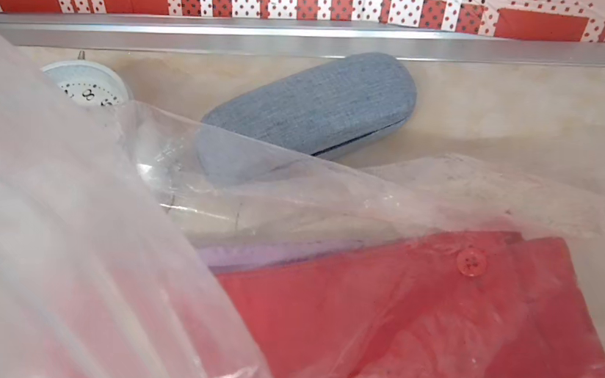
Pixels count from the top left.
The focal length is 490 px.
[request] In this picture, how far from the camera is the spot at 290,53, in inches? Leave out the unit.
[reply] 18.9
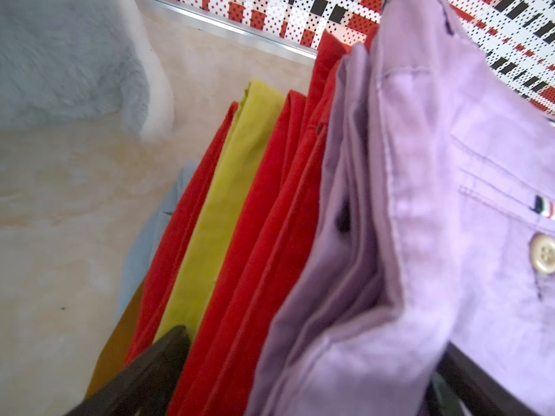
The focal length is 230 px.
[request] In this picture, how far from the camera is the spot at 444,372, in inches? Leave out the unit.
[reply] 2.8
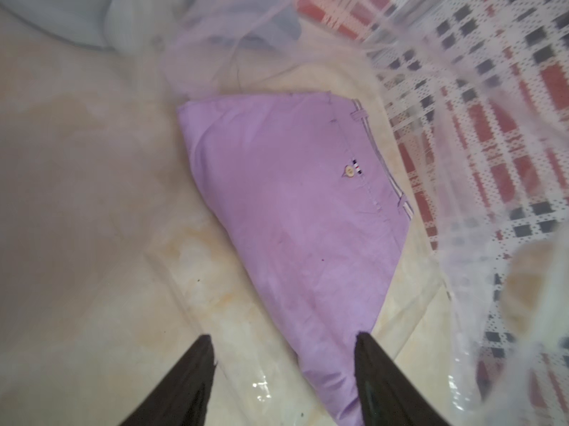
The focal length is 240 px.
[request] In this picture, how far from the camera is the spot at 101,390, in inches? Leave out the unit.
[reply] 5.5
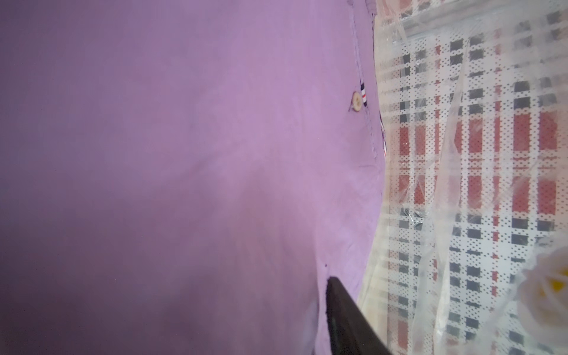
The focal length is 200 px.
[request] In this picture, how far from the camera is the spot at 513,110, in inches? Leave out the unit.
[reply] 16.2
